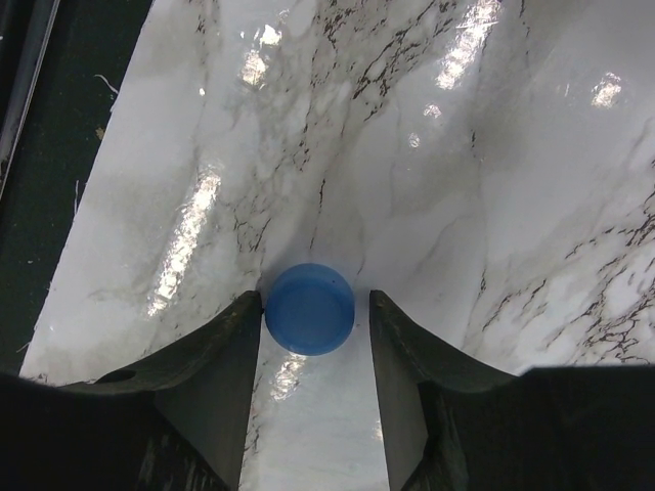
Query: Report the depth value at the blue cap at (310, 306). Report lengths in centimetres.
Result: Close to 14.0 centimetres.
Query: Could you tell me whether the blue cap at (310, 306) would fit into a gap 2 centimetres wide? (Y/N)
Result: N
